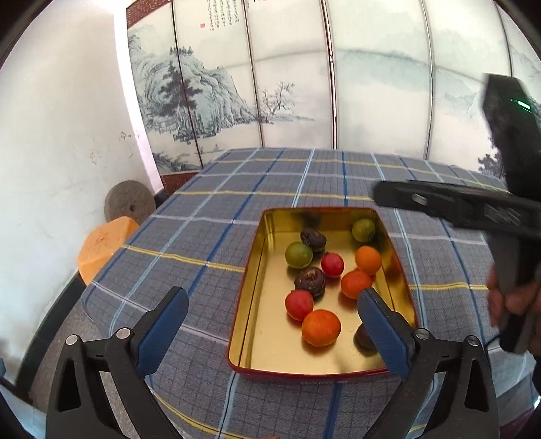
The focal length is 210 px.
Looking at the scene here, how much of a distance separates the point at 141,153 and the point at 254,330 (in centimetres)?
181.9

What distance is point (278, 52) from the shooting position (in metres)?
0.841

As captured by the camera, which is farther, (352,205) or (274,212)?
(352,205)

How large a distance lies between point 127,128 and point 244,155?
52.09 inches

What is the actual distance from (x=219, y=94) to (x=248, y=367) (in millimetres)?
1369

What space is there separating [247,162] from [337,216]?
42.2cm

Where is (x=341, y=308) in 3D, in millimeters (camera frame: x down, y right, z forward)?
(104, 83, 221)

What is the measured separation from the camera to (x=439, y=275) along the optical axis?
22.5 centimetres

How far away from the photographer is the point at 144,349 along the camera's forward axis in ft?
0.192

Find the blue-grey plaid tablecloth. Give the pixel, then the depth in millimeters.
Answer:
[202,243], 349 millimeters

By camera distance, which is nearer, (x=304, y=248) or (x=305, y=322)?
(x=305, y=322)

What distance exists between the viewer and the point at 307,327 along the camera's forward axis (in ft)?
0.591

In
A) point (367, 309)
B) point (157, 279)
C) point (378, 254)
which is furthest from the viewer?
point (157, 279)

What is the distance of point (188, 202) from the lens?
1.569 feet

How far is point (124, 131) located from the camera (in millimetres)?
1283

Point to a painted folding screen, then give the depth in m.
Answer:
(271, 81), 0.975 m

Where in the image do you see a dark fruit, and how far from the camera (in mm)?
[362,337], 175 mm

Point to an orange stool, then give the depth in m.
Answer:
[103, 243], 0.661 m

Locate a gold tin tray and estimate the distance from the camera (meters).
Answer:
(254,277), 0.259 meters

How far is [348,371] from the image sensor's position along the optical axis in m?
0.158

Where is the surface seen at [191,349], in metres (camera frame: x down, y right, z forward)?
(0.147, -0.091, 0.194)

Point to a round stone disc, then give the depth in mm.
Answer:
(128, 204), 1337 mm

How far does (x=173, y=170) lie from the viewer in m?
1.585
